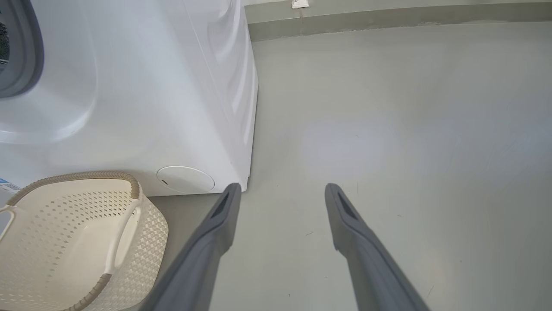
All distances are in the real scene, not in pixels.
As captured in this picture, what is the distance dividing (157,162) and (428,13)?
3.171ft

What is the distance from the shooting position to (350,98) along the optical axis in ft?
1.801

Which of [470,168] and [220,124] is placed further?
[470,168]

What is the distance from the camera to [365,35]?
2.404 ft

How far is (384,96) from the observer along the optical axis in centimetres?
53.4

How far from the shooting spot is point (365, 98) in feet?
1.773

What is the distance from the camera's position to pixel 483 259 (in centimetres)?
28.4

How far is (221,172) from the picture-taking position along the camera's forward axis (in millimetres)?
354

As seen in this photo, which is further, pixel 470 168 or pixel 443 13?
pixel 443 13

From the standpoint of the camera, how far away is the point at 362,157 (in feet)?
1.408

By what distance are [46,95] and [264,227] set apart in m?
0.355

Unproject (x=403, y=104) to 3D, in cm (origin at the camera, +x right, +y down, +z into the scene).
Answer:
(31.2, -12.4, 50.8)

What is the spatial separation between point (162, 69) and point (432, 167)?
0.462 m

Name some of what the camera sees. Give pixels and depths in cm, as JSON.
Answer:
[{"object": "big white washing machine", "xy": [151, 86], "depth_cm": 22.4}, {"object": "cream perforated basket", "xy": [147, 233], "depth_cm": 31.8}]

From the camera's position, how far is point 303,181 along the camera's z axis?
415 millimetres

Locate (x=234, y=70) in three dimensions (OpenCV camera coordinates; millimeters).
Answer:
(-71, -146, 364)

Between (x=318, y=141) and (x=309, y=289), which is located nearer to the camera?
(x=309, y=289)

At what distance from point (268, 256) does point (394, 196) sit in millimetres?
239
